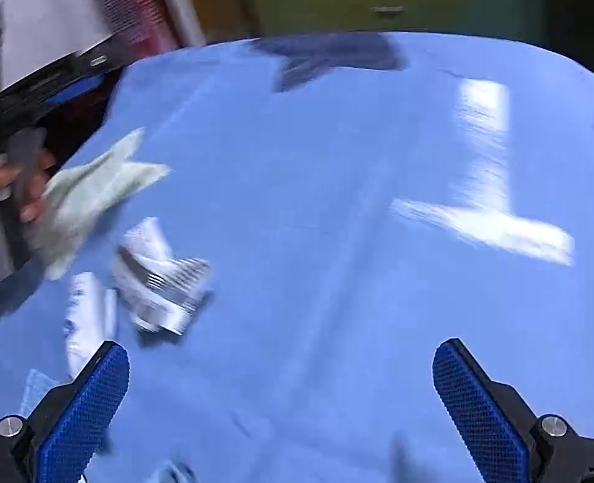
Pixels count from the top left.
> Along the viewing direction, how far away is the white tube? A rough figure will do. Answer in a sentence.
The camera sees the white tube at a depth of 8 inches.
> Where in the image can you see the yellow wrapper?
This image doesn't seem to have a yellow wrapper in it.
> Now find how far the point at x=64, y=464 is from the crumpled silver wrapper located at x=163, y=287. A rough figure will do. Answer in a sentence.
The actual distance between the crumpled silver wrapper located at x=163, y=287 and the point at x=64, y=464 is close to 6 inches.
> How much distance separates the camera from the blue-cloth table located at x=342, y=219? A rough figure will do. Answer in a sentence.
Measured from the camera, the blue-cloth table located at x=342, y=219 is 10 inches away.
